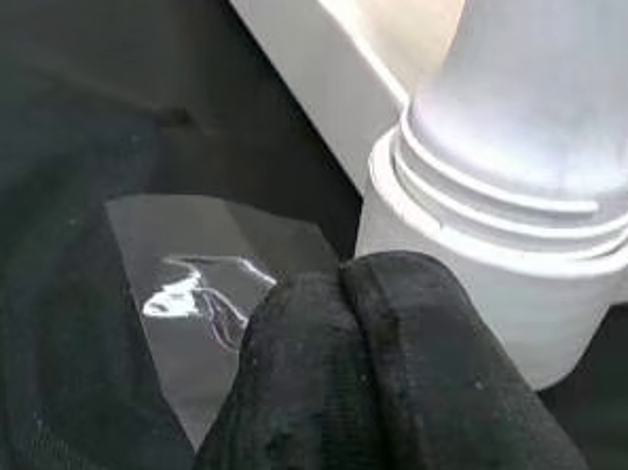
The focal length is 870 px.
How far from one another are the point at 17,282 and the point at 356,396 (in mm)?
120

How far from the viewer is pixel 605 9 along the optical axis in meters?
0.129

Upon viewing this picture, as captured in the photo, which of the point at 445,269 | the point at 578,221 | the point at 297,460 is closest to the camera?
the point at 297,460

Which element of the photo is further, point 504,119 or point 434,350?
point 504,119

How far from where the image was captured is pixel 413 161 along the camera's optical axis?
0.471ft

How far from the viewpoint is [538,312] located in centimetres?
14.6

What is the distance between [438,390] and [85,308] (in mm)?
115

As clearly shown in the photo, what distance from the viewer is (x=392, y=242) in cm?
14.7

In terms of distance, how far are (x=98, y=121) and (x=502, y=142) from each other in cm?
11.7

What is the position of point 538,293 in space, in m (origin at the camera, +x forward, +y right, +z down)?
(0.143, 0.037, 0.009)

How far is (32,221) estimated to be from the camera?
0.609ft

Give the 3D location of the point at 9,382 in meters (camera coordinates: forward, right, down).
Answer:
(0.152, -0.054, 0.026)

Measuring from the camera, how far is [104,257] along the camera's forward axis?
18.0cm

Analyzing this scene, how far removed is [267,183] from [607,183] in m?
0.086

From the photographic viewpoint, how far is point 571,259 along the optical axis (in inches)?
5.59

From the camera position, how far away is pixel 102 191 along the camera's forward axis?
19.6 centimetres

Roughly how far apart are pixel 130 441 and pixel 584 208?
85 mm

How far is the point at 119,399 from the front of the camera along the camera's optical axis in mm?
153

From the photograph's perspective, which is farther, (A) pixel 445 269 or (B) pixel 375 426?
(A) pixel 445 269

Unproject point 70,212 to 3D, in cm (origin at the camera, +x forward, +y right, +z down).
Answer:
(19.0, -5.4, -0.5)

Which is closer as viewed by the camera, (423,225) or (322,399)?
(322,399)

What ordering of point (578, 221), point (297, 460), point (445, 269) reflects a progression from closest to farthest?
point (297, 460) < point (445, 269) < point (578, 221)

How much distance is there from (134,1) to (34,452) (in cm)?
17.8
